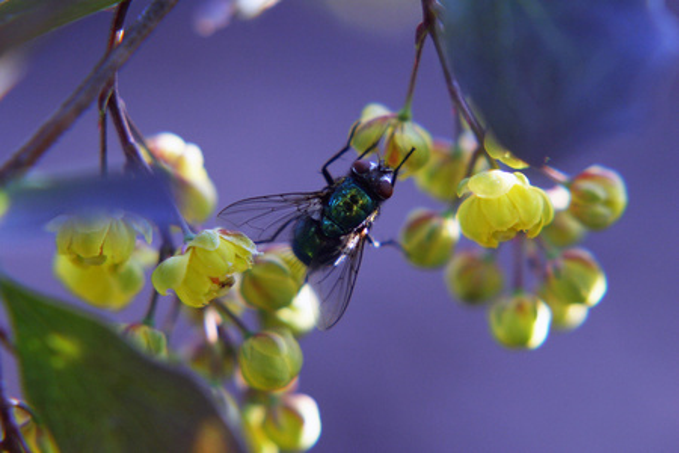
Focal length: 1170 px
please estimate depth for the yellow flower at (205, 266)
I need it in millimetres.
around 65 millimetres
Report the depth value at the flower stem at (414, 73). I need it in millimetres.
around 68 millimetres
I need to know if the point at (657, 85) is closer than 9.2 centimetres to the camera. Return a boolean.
true
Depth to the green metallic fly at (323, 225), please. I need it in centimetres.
around 8.0 centimetres
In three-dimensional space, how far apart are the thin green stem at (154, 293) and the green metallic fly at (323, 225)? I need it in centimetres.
around 1.5 centimetres
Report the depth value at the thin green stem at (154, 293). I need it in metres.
around 0.069 metres
